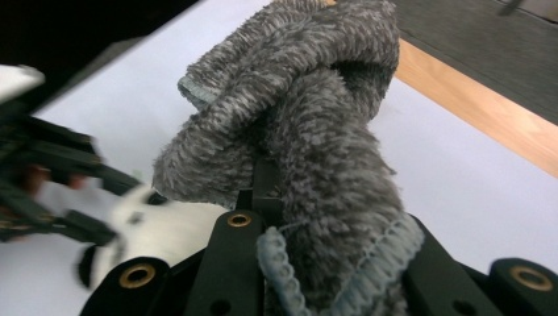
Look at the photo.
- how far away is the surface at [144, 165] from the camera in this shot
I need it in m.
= 0.329
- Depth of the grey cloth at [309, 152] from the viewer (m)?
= 0.076
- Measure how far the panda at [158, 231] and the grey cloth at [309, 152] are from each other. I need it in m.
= 0.171
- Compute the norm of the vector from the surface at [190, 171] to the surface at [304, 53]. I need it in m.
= 0.055
